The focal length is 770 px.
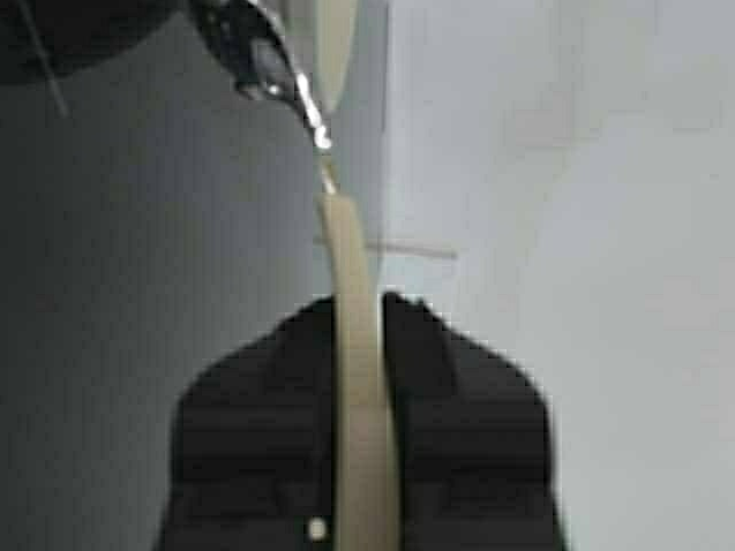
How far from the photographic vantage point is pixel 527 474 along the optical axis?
0.084 m

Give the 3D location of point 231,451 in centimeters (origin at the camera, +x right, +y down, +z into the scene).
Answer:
(-1.5, 1.9, 8.4)

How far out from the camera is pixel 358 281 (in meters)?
0.117

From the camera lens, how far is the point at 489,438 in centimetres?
8.4

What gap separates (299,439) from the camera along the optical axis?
3.32 inches

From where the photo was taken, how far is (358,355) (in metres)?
0.103

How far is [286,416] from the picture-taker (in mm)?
84

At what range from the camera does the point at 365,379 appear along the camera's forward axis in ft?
0.336

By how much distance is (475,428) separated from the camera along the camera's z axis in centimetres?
8.4

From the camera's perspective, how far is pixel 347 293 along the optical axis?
113mm
